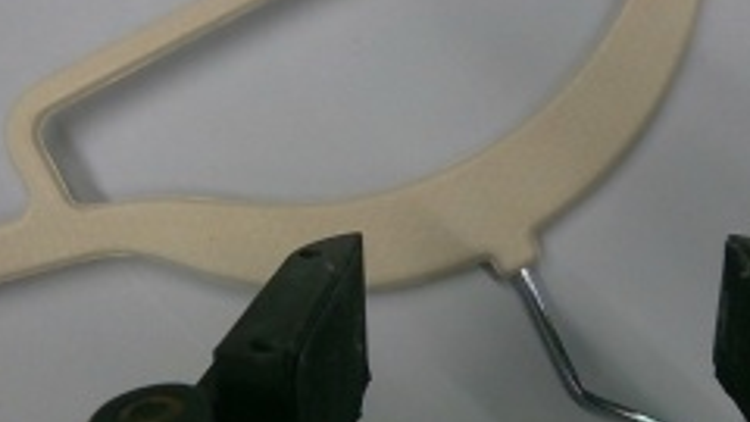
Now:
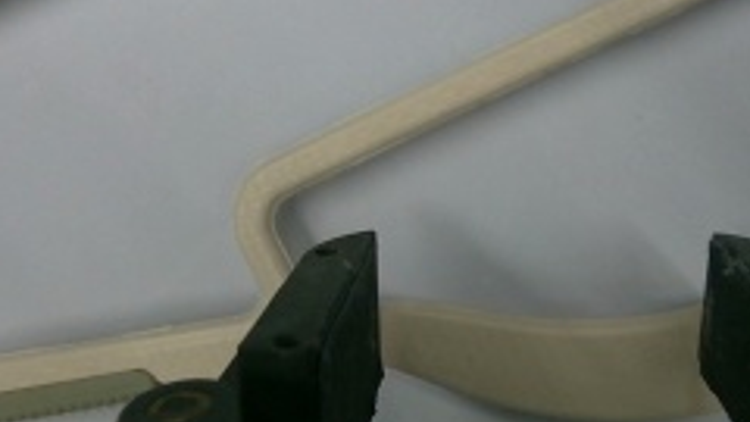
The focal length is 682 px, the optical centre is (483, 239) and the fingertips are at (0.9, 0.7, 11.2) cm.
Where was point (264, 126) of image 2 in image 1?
[33, 57]
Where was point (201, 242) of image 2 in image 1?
out of view
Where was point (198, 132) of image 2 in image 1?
out of view
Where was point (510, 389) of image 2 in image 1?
[247, 270]
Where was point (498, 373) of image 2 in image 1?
[235, 256]
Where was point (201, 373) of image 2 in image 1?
out of view
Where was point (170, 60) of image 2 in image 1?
out of view
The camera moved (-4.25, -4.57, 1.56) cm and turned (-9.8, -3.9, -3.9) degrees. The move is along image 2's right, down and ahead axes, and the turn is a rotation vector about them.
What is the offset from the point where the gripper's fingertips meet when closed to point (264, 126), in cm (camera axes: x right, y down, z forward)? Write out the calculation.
Match in image 1: (33, 57)
Lens distortion: small
Corrected for the turn = (33, 57) rotated by (9.8, 3.9, 3.9) degrees = (88, -95)
Parallax in y = -95 - 126 = -221 px
Pixels from centre = -95 - 239 = -334 px
Depth = (focal length * move down - pixels from centre * move ahead) / parallax = (682 * (-4.57) - (-334) * 1.56) / (-221) = (-3116.74 - (-521.04)) / (-221) = -2595.7 / (-221) = 11.7 cm
Right of the camera = (x - centre x) * depth / focal length = (264 - 483) * 11.7 / 682 = -3.8 cm
Down from the camera = (y - centre y) * depth / focal length = (126 - 239) * 11.7 / 682 = -1.9 cm
Offset = (right, down, depth) - fingertips = (-3.8, -1.9, 11.7) - (0.9, 0.7, 11.2) = (-4.7, -2.6, 0.5) cm
If I closed now, would that point be between the fingertips? no
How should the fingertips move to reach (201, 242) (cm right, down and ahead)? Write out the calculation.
Match in image 1: out of view, so can't triangulate
Estimated depth ≈ 12.1 cm
Right of the camera = (x - centre x) * depth / focal length = (201 - 483) * 12.1 / 682 = -5.0 cm
Down from the camera = (y - centre y) * depth / focal length = (242 - 239) * 12.1 / 682 = 0.1 cm
Offset = (right, down, depth) - fingertips = (-5.0, 0.1, 12.1) - (0.9, 0.7, 11.2) = (-5.9, -0.6, 0.9) cm
If I closed now, would that point be between the fingertips? no
